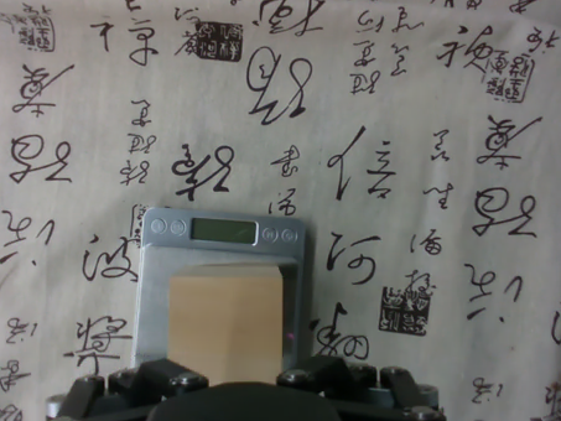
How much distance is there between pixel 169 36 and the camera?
14.23 inches

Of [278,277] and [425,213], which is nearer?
[278,277]

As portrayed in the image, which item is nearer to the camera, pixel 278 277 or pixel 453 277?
pixel 278 277

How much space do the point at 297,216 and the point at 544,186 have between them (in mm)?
161

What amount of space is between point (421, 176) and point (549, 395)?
0.163m

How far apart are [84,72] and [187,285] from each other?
0.169 meters

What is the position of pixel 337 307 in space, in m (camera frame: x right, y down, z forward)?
(0.037, 0.064, 0.369)

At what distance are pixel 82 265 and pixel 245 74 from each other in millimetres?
166

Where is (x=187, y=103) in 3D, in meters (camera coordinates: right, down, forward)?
(-0.061, -0.071, 0.366)

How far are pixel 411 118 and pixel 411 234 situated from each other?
0.076m

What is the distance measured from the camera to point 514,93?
1.219 ft

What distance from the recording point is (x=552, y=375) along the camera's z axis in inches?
14.65

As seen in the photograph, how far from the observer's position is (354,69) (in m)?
0.369

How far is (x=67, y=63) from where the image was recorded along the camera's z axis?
0.364 meters

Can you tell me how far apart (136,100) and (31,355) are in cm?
18.1

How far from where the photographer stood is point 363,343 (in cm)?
37.0

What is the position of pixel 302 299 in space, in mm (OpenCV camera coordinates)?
(15, 58, 370)

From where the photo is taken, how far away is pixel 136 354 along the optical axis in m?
0.341

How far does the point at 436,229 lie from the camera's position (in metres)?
0.372

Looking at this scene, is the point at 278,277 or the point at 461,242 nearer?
the point at 278,277

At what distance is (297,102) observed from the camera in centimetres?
36.9
